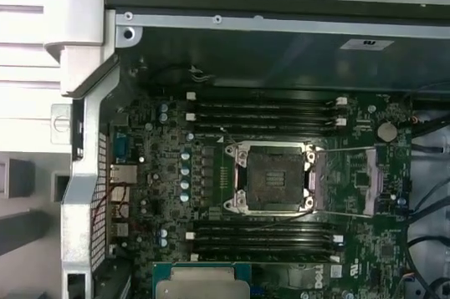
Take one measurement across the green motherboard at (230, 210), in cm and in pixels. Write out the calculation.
Real size ≈ 30.6 cm
Endpoints: (111, 203), (406, 222)
Apparent size = √((406 − 111)² + (222 − 203)²) = 296 px
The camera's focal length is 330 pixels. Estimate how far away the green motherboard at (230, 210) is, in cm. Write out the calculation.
Depth = focal length × real size ÷ apparent size = 330 × 30.6 ÷ 296 = 34.1 cm
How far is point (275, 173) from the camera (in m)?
0.338
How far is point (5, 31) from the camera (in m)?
0.343
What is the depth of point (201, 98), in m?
0.334
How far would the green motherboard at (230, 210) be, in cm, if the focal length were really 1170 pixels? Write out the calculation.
Depth = focal length × real size ÷ apparent size = 1170 × 30.6 ÷ 296 = 121.0 cm
